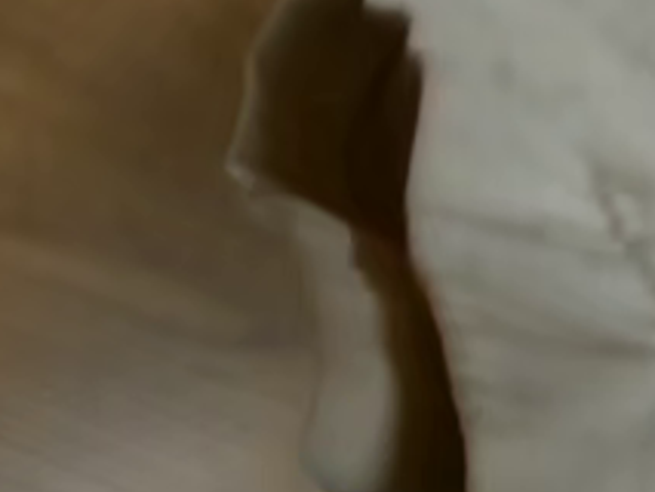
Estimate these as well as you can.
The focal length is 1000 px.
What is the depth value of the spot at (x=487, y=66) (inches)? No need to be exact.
The spot at (x=487, y=66) sits about 12 inches away.

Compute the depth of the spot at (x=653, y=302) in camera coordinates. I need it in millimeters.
The depth is 304 millimeters.

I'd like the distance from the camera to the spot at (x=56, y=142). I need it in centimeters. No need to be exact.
The camera is 34 centimeters from the spot at (x=56, y=142).

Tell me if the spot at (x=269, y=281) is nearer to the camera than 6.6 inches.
No

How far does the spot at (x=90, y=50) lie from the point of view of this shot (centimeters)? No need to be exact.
33 centimeters from the camera.

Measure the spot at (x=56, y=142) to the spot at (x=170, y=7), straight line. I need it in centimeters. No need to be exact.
The distance is about 6 centimeters.

